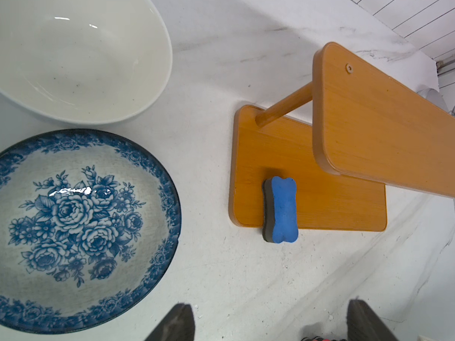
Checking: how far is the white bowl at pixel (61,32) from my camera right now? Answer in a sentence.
Seen from the camera, the white bowl at pixel (61,32) lies at a depth of 21.1 centimetres.
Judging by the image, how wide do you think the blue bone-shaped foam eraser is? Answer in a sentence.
The width of the blue bone-shaped foam eraser is 3.6 centimetres.
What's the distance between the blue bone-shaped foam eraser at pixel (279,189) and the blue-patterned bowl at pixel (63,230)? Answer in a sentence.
The segment joining the blue bone-shaped foam eraser at pixel (279,189) and the blue-patterned bowl at pixel (63,230) has a length of 19.7 centimetres.
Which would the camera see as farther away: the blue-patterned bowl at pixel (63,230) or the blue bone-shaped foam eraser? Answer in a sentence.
In this photo, of the blue-patterned bowl at pixel (63,230) and the blue bone-shaped foam eraser, the more distant one is the blue bone-shaped foam eraser.
